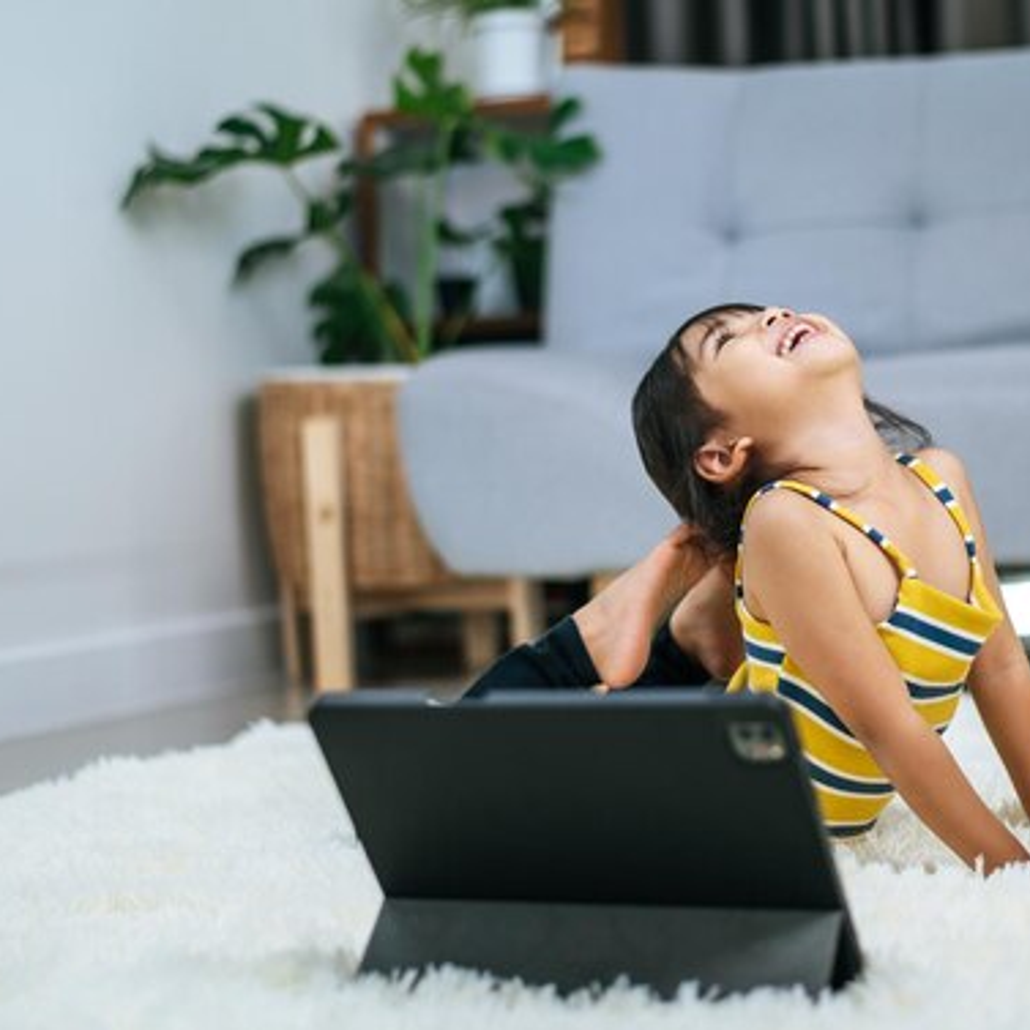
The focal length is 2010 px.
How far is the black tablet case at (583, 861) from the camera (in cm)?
98.8
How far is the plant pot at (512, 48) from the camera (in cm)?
316.4
